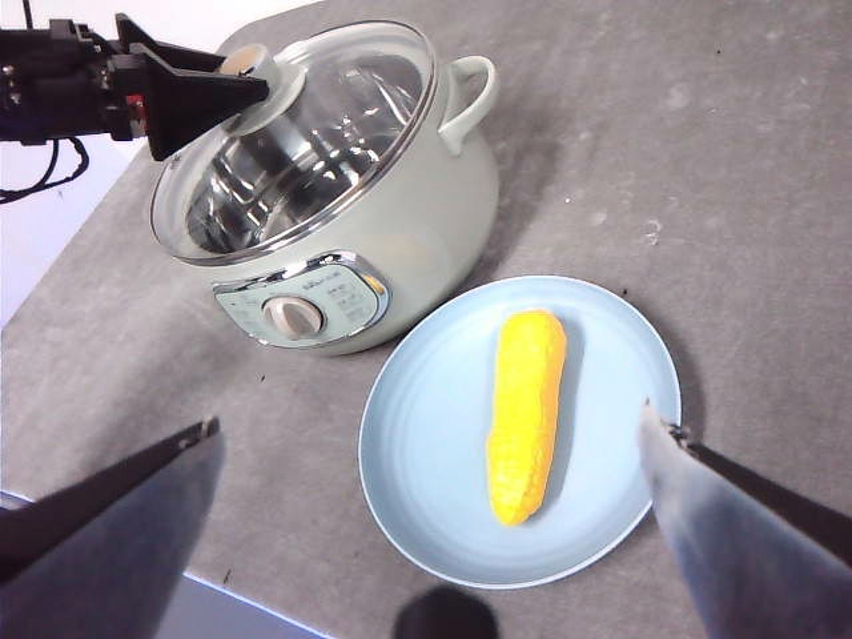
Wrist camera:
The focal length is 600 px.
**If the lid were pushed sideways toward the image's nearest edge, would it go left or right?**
left

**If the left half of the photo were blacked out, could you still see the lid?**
no

